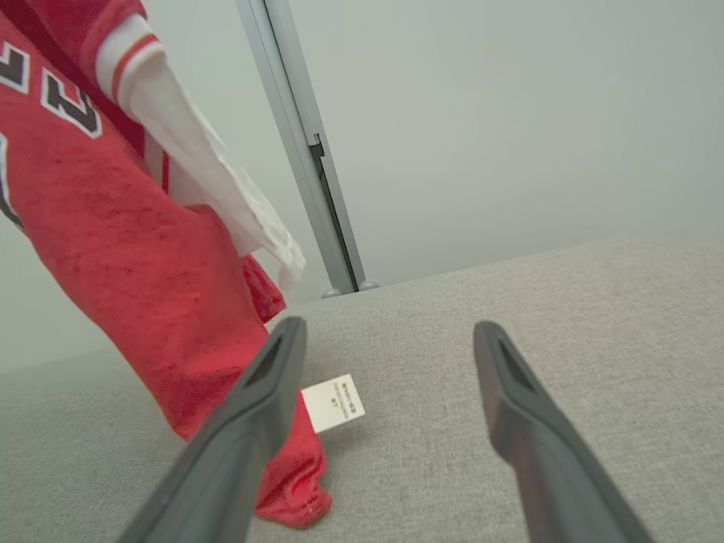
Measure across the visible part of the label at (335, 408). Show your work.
True size ~ 2.8 cm
Edges: (325, 381), (341, 424)
Size in pixels = sqrt((341 - 325)**2 + (424 - 381)**2) = 46 px
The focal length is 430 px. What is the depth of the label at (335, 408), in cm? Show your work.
Distance = focal length * true size / size in pixels = 430 * 2.8 / 46 = 26.2 cm
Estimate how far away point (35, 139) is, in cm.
15.7
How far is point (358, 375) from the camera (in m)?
0.311
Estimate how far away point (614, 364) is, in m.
0.268
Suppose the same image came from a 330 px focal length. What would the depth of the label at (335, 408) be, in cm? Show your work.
Distance = focal length * true size / size in pixels = 330 * 2.8 / 46 = 20.1 cm
